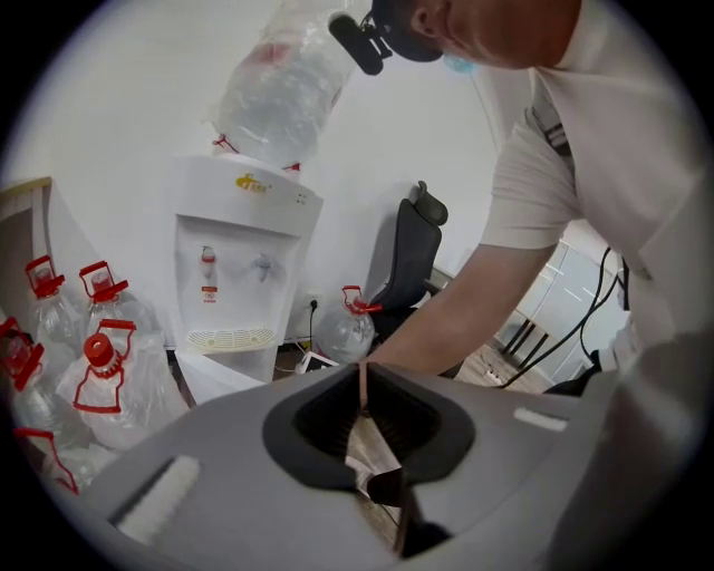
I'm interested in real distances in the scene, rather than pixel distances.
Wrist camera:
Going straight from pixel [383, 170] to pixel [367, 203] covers 17.4 centimeters.
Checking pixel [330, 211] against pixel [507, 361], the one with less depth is pixel [330, 211].
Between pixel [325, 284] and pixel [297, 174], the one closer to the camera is pixel [297, 174].
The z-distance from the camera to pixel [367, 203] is 73.6 centimeters.
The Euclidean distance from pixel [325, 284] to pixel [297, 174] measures 53.8 centimeters.
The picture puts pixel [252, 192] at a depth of 24.4 centimeters.
